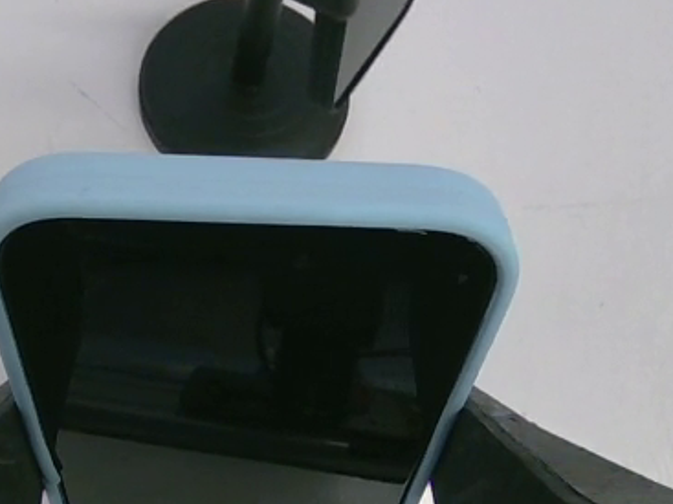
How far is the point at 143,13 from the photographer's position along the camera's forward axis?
0.399 metres

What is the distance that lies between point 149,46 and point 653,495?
13.64 inches

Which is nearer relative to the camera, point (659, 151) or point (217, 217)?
point (217, 217)

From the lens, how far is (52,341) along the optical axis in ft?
0.348

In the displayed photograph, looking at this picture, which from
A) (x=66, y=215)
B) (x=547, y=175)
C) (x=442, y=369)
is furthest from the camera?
(x=547, y=175)

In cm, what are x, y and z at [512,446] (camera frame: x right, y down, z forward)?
(2.4, 2.7, 10.2)

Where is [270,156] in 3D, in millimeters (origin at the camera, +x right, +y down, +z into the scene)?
(-34, -48, 369)

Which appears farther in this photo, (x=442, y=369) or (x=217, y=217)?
(x=442, y=369)

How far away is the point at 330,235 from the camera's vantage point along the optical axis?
0.320ft

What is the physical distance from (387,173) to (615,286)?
12.99 inches

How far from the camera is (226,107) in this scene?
0.368 meters

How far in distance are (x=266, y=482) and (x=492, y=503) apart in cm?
4.7

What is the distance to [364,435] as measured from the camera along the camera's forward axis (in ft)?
0.419

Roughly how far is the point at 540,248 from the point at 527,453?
31.1 centimetres

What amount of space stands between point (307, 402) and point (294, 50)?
30.0 centimetres

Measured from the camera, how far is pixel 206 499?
0.139 meters

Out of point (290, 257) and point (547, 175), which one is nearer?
point (290, 257)

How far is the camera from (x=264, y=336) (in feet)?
0.362

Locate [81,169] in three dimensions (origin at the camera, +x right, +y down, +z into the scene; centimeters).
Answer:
(-3.4, -1.1, 9.4)

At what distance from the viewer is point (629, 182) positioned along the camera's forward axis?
0.425 meters

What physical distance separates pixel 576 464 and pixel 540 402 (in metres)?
0.284

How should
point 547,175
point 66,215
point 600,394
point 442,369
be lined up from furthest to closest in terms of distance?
point 547,175, point 600,394, point 442,369, point 66,215

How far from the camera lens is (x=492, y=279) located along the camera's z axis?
104mm
